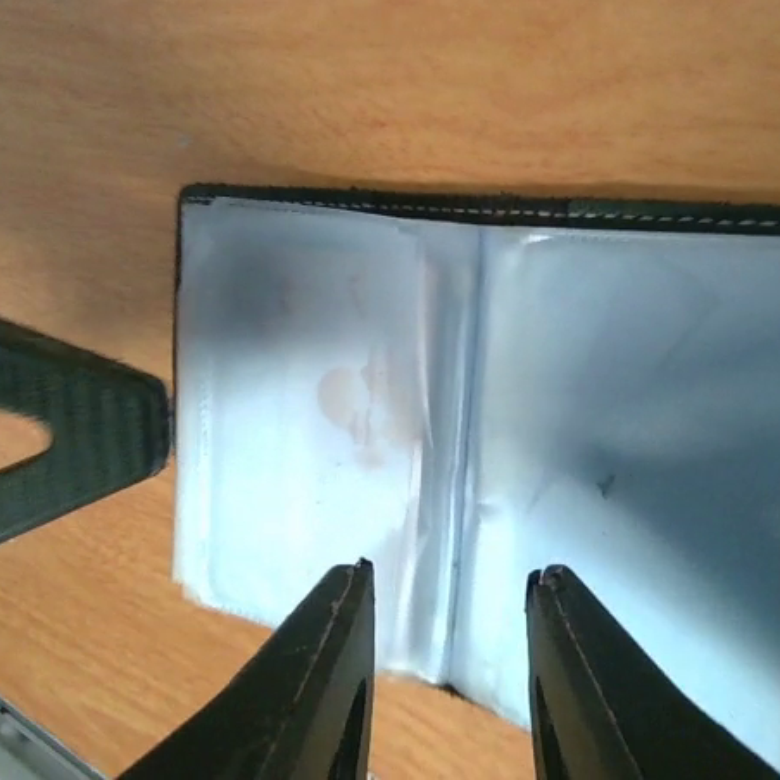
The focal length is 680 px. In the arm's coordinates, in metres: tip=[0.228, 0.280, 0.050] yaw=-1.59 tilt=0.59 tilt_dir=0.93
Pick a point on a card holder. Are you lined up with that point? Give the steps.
Card holder: pixel (675, 401)
Where the gripper would land: (537, 527)
Error right in the image ≈ 0.024 m
Error up in the image ≈ 0.025 m
Image right, in the arm's axes = (cos(yaw), sin(yaw)) = (cos(-1.59), sin(-1.59)) = (-0.019, -1.000)
Image up, in the arm's axes = (-sin(yaw), cos(yaw)) = (1.000, -0.019)
Move = error right × image right + error up × image up = 0.024 × (-0.019, -1.000) + 0.025 × (1.000, -0.019) = (0.025, -0.024) m
New position = tip + move = (0.228, 0.280) + (0.025, -0.024) = (0.253, 0.256) m
Distance to move = √(0.025² + (-0.024)²) = 0.035 m
Lined up (within 0.02 m)? 0.035 ≥ 0.02, so no
